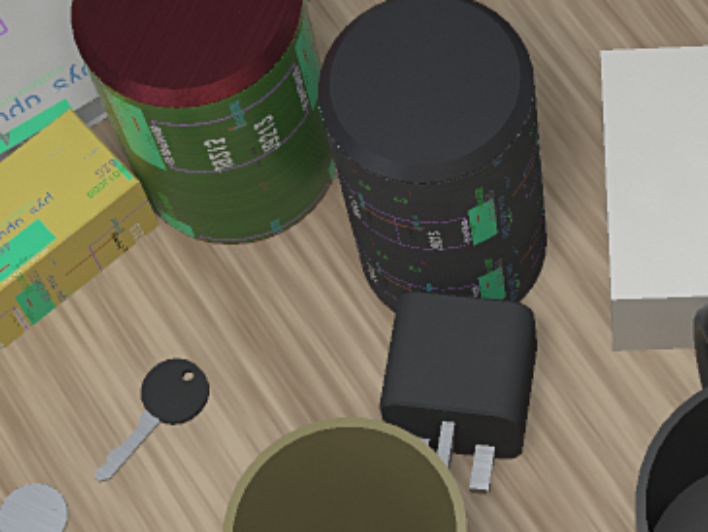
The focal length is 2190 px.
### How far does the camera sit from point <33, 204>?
75.6 cm.

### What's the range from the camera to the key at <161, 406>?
75.7 cm.

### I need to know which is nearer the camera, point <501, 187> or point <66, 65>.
Point <501, 187>.

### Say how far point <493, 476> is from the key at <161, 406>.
11.7 cm.

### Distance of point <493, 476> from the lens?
73.5 cm.

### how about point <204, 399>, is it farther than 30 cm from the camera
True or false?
True.

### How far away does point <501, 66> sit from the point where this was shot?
66.0 cm.

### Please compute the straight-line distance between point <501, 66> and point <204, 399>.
17.2 cm.

